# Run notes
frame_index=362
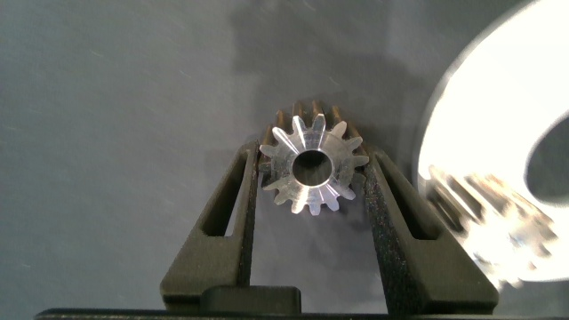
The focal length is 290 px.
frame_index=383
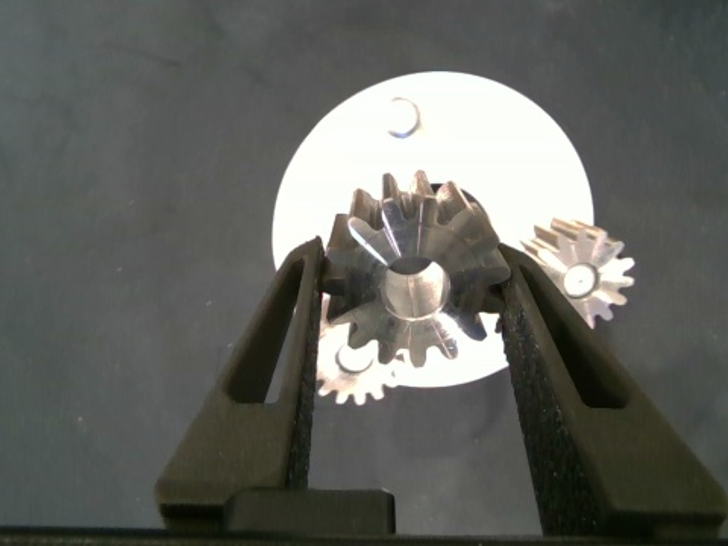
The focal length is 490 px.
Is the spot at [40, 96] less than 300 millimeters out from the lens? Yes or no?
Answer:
Yes
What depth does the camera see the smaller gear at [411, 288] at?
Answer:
111 millimeters
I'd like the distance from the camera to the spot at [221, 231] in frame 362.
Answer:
87 millimeters
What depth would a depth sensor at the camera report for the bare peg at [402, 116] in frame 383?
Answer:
199 millimeters
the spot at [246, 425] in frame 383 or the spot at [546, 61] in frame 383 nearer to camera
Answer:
The spot at [246, 425] in frame 383
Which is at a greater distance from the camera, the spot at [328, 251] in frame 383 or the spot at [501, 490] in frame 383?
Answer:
The spot at [501, 490] in frame 383
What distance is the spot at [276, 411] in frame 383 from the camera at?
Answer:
74 millimeters
